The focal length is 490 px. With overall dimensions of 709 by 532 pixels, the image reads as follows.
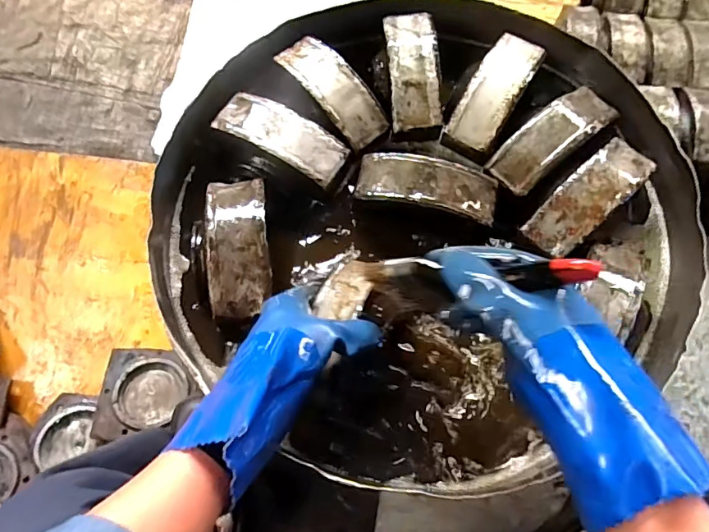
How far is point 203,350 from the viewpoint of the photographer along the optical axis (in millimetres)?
519

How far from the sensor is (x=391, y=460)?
0.494 metres

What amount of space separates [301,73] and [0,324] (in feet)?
2.633

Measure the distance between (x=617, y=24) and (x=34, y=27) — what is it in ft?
4.439

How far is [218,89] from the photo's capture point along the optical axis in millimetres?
591

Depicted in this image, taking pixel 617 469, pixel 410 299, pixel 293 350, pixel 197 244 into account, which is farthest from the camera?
pixel 197 244

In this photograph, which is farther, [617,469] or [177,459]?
[177,459]

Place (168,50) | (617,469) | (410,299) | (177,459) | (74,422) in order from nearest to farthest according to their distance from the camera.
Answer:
(617,469) → (177,459) → (410,299) → (74,422) → (168,50)

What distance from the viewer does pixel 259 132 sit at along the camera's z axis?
552mm

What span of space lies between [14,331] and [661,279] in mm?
1092

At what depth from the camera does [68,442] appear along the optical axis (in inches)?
31.38

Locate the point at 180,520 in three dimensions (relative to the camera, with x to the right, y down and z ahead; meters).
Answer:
(-0.115, 0.167, 0.319)

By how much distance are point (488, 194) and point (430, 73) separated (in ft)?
0.541

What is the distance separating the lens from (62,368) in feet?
2.980

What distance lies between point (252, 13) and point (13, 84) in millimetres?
609

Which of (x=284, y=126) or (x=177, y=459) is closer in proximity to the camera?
(x=177, y=459)

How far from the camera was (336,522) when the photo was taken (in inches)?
29.92

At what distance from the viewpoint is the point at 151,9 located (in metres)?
1.223

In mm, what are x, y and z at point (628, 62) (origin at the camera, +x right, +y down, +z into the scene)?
(498, -369, 880)

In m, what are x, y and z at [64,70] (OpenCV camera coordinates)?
(-0.710, -0.479, 1.187)

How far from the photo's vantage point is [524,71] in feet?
1.897

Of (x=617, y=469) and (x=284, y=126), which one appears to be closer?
(x=617, y=469)

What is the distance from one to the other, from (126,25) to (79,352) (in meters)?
0.815
